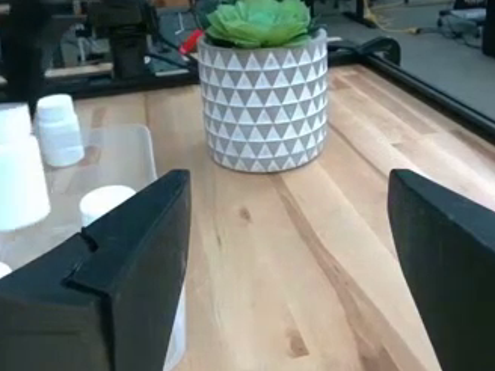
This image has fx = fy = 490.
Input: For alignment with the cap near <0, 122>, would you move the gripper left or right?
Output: left
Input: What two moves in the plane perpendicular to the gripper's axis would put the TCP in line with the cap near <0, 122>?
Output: 15.4 cm left and 4.6 cm down
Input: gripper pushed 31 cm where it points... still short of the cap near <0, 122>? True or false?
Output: false
